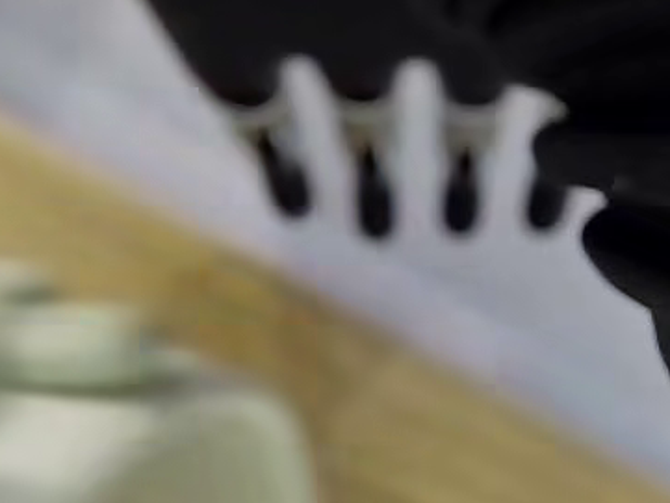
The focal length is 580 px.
Query: Find the depth of point 279,110. A rough figure will do. Tell me briefly.
Result: Estimated at 5 in.
Query: i need the depth for point 355,65
A rough figure will do. Tell me briefly.
Result: About 4 in.
Query: Distance of point 489,58 from the lens? A rough figure will do. Tell me briefly.
Result: About 3 in from the camera.
Query: Let me check the distance from point 279,110 to point 489,58. A rough figure will do. Tell me briefly.
Result: approx 2 in
Query: I want to know how far point 566,184 is from the camera. A rough figure will do. Tell me briefly.
Result: The camera is 3 in from point 566,184.
